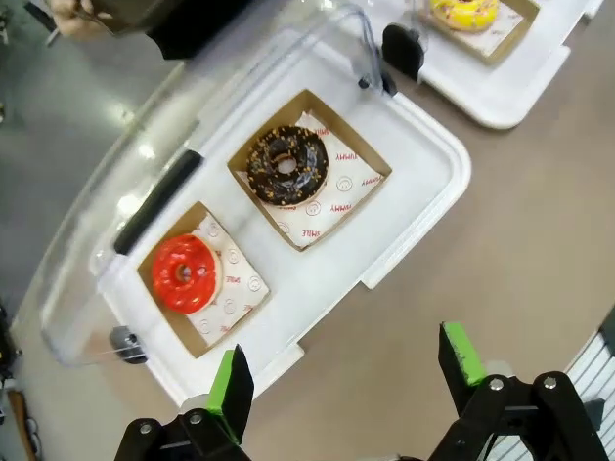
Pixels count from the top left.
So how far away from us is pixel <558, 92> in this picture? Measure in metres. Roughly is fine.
0.41 m
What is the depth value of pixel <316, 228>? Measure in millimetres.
395 mm
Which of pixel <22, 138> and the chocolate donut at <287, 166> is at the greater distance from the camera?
pixel <22, 138>
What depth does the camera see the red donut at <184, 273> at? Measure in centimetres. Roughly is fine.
37 cm
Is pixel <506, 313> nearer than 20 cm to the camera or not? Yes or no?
no
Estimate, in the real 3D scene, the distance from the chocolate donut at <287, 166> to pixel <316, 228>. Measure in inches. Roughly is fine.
3 in
